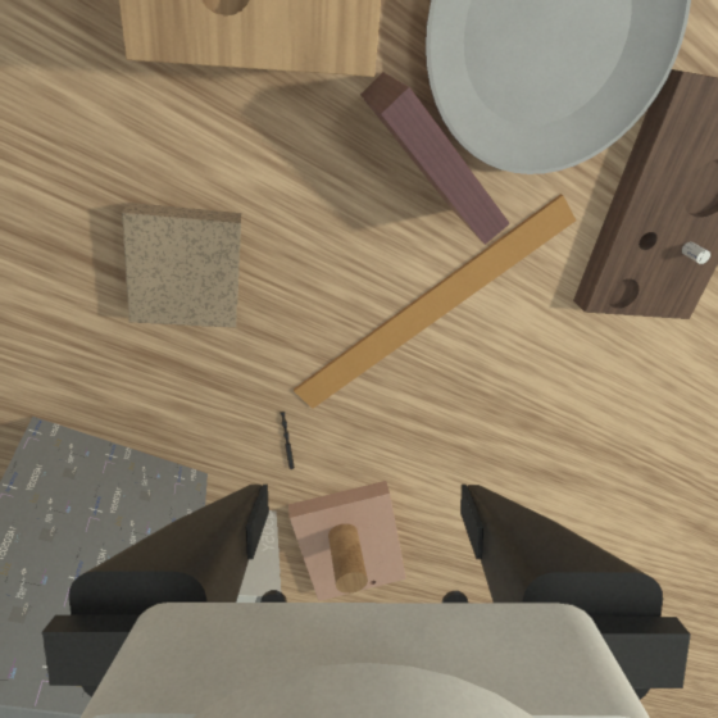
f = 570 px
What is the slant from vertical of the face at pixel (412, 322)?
~90°
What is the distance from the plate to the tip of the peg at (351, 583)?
~2.2 inches
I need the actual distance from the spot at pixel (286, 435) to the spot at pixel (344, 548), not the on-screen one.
~4.9 inches
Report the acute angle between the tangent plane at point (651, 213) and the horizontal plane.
~0°
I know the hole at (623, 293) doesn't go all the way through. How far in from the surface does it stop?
~0.3 inches
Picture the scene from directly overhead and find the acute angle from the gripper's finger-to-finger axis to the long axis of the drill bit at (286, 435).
~87°
